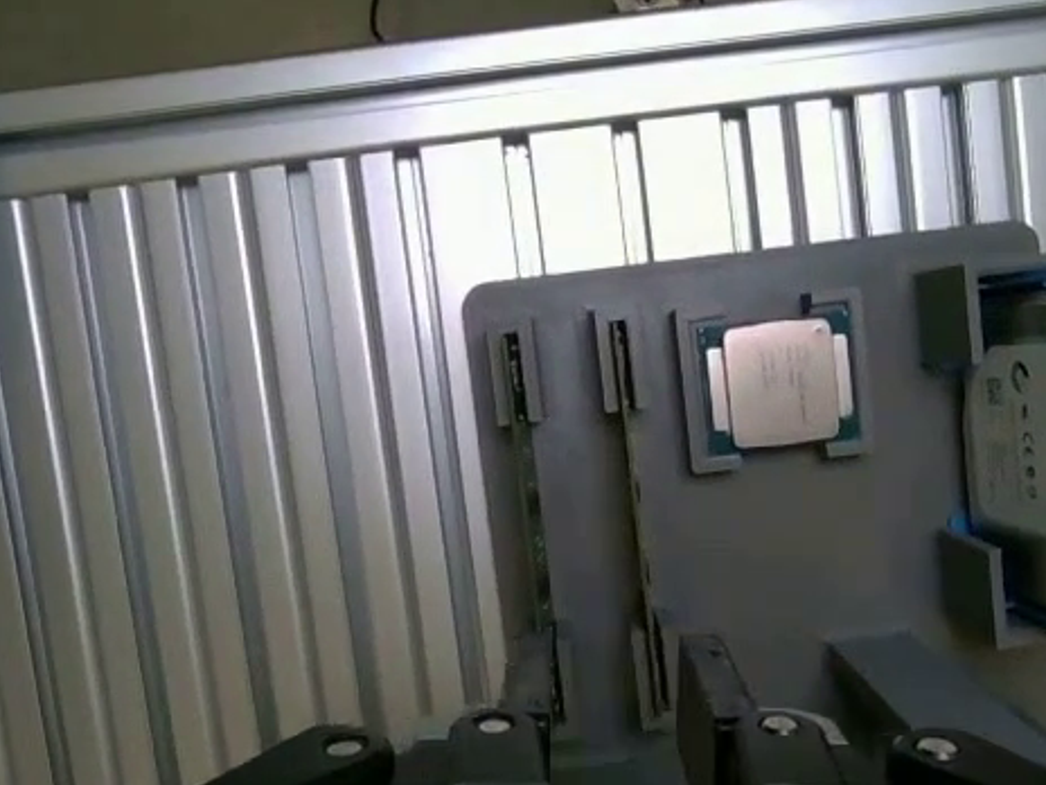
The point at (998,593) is 4.7 centimetres above the tabletop.
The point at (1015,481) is 4.7 centimetres above the tabletop.
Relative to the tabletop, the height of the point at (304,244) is 0.0 centimetres.
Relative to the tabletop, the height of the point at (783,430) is 2.1 centimetres.
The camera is 32.6 centimetres above the tabletop.
